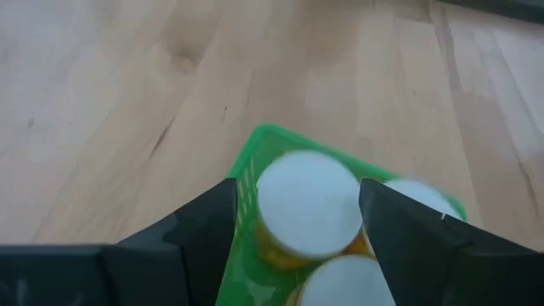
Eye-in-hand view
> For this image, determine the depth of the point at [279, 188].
Looks like 11.4cm.
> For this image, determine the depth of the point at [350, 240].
Looks like 10.6cm.
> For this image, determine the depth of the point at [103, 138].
Looks like 19.0cm.
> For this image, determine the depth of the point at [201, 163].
Looks like 19.0cm.
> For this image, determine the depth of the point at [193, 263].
Looks like 6.7cm.
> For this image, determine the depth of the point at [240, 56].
Looks like 25.2cm.
